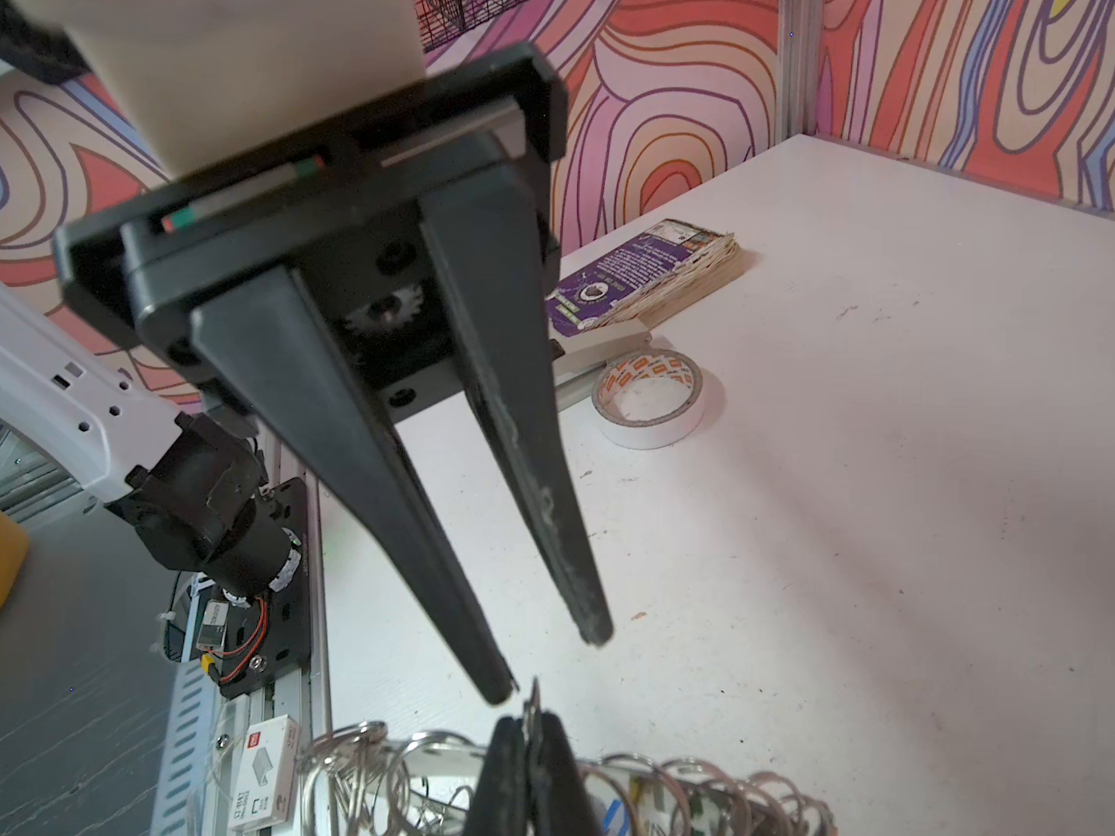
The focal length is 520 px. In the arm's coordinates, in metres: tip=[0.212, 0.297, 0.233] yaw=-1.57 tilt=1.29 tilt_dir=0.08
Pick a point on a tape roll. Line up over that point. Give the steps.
Tape roll: pixel (647, 398)
Going straight down, the gripper lands: below the image
Gap right in the image: about 0.059 m
Gap up in the image: about 0.309 m
Image right, in the arm's axes = (cos(yaw), sin(yaw)) = (cos(-1.57), sin(-1.57)) = (0.001, -1.000)
Image up, in the arm's axes = (-sin(yaw), cos(yaw)) = (1.000, 0.001)
Move = gap right * image right + gap up * image up = 0.059 * (0.001, -1.000) + 0.309 * (1.000, 0.001) = (0.309, -0.059) m
Goal = tip + move = (0.212, 0.297) + (0.309, -0.059) = (0.521, 0.238) m
Distance to move = sqrt(0.309^2 + (-0.059)^2) = 0.315 m
Lined up before moving (within 0.02 m)? 0.315 >= 0.02, so no
